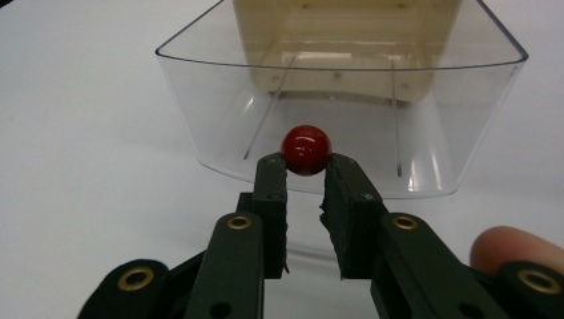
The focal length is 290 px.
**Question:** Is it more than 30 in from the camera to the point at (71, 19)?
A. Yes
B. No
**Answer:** B.

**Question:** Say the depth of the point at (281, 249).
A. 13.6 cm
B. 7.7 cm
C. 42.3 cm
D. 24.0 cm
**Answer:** B.

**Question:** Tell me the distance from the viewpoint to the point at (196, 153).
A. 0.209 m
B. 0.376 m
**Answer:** A.

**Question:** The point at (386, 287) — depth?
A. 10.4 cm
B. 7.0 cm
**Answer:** B.

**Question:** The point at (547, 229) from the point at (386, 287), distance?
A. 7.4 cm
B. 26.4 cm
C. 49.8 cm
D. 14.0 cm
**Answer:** D.

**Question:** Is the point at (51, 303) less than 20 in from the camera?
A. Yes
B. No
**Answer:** A.

